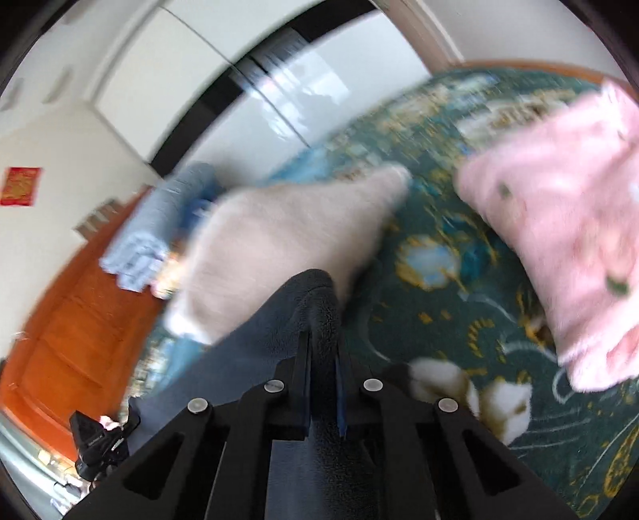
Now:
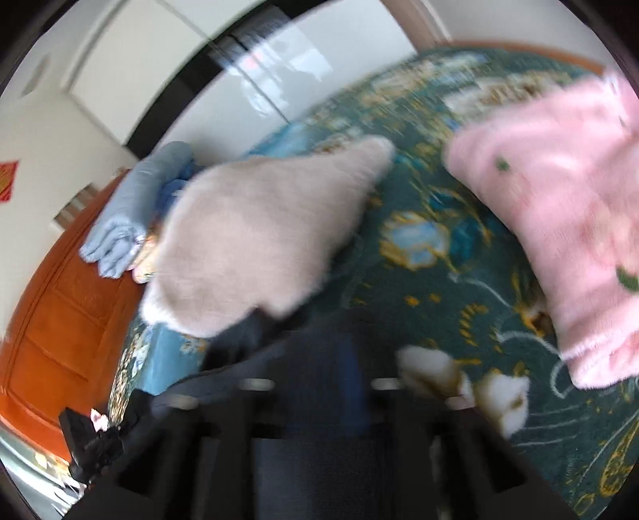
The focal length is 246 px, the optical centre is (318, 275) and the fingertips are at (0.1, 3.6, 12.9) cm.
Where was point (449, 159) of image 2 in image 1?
[459, 185]
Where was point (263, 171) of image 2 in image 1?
[289, 196]
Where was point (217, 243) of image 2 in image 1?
[246, 263]
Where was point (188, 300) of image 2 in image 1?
[216, 315]
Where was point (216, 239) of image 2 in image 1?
[245, 259]
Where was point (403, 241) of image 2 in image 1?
[418, 264]
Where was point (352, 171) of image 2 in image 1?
[372, 198]
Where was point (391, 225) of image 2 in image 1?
[407, 249]
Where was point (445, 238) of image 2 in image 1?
[456, 260]
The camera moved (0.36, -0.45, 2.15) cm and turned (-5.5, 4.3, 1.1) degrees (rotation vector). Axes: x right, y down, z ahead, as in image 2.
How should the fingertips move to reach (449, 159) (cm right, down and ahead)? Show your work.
In image 1: (459, 185)
Lens distortion: too large to triangulate
Estimated depth ~ 19.6 cm
Right of the camera ~ 12.7 cm
Down from the camera ~ -11.3 cm
From the fingertips = (right, down, depth) - fingertips = (12.7, -11.3, 19.6) - (0.1, 3.6, 12.9) = (12.6, -14.9, 6.7) cm
If I closed now, would that point be between the fingertips? no
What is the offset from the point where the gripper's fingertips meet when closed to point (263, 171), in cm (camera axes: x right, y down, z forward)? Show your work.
In image 1: (289, 196)
Lens distortion: small
Corrected for the turn = (289, 196) rotated by (5.5, -4.3, -1.1) degrees = (267, 169)
Parallax in x = 267 - 263 = 4 px, too small to triangulate
Estimated depth ~ 29.2 cm
Right of the camera ~ -7.1 cm
Down from the camera ~ -13.4 cm
From the fingertips = (right, down, depth) - fingertips = (-7.1, -13.4, 29.2) - (0.1, 3.6, 12.9) = (-7.2, -17.0, 16.3) cm
If I closed now, would that point be between the fingertips? no
